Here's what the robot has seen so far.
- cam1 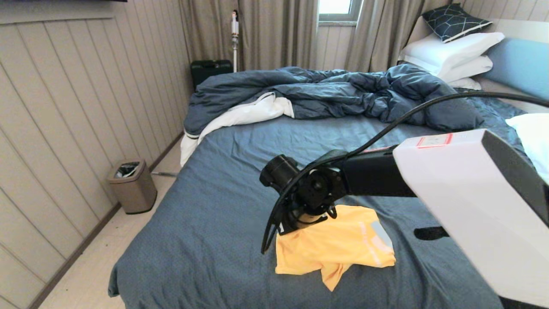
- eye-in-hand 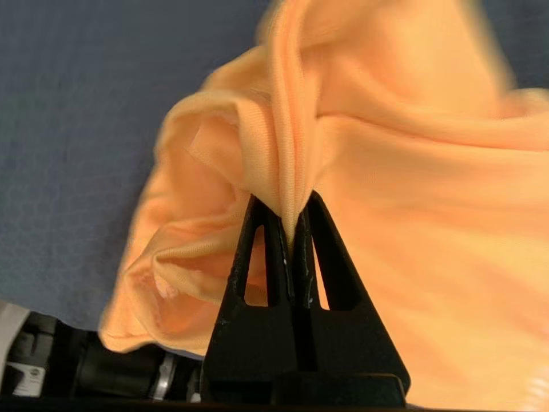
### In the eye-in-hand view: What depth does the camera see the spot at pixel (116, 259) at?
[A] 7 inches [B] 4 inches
A

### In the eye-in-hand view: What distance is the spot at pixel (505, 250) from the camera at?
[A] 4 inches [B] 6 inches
B

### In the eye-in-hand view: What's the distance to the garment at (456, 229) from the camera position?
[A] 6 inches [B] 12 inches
A

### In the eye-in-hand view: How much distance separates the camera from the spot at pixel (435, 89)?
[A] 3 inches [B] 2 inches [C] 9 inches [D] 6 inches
D

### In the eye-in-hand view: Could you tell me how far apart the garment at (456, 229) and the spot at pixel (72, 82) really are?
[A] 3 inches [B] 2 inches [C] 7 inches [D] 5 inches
C

